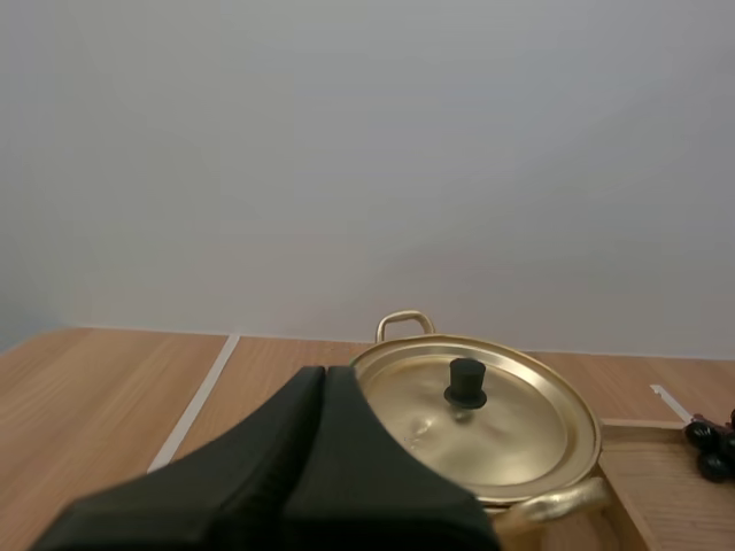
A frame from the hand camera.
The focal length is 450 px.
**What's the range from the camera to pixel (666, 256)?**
470 mm

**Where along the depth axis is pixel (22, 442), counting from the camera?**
337 mm

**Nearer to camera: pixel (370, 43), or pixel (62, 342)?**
Pixel (370, 43)

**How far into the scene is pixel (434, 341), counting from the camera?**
370 mm

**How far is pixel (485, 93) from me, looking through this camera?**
412 mm

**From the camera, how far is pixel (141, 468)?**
321 mm

